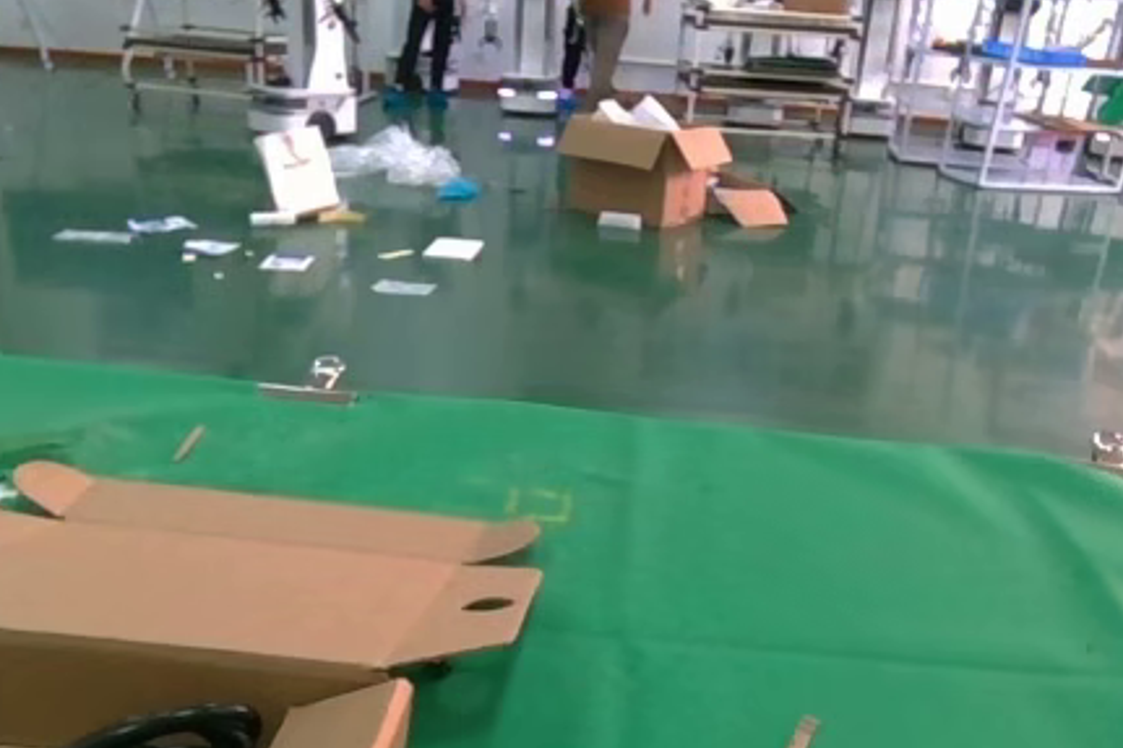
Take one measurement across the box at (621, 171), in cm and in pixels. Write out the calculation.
Real size ≈ 56.8 cm
Edge pixels: (570, 167), (707, 179)
Size in the image = √((707 - 570)² + (179 - 167)²) = 138 px
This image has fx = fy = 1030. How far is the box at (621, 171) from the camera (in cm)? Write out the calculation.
Depth = focal length · real size / size in the image = 1030 · 56.8 / 138 = 423.9 cm
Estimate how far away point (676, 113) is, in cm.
558.2
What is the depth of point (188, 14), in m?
5.493
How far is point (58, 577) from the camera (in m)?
0.454
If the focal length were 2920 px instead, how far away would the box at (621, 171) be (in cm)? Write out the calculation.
Depth = focal length · real size / size in the image = 2920 · 56.8 / 138 = 1201.9 cm
